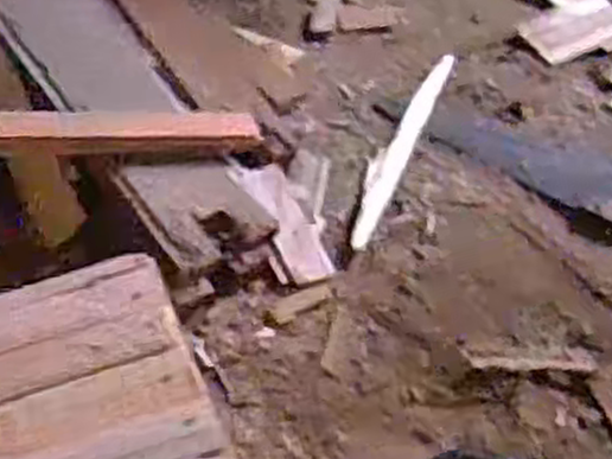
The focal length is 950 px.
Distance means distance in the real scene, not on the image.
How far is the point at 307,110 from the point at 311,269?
29.7 cm

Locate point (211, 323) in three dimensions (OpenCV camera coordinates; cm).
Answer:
(-11.1, 11.0, 111.9)

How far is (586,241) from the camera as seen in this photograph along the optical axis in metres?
1.227

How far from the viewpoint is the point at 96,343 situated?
1.623ft

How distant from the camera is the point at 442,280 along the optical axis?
117.7 centimetres

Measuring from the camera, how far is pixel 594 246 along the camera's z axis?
3.991ft

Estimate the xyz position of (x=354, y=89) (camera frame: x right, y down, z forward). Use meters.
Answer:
(0.072, -0.208, 1.411)

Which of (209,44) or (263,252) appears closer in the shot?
(263,252)

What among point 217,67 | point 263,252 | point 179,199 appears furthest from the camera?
point 217,67

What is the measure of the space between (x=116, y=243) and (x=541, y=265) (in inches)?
20.83

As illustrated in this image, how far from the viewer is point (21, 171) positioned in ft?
3.537

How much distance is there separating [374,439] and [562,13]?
32.40 inches

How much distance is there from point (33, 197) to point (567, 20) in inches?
34.93

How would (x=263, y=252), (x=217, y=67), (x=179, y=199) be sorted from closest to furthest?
(x=179, y=199) → (x=263, y=252) → (x=217, y=67)

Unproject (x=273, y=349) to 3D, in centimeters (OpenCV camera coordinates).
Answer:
(-3.8, 13.9, 110.5)

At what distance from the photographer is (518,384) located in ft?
3.540

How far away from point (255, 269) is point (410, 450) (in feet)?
0.941

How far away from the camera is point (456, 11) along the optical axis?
156.4cm

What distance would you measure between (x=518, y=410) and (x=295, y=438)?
0.250 m

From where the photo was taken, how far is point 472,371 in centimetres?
109.2

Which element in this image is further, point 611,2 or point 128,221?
point 611,2

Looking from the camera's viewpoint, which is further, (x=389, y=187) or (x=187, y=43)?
(x=187, y=43)

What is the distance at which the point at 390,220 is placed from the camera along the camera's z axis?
48.40 inches
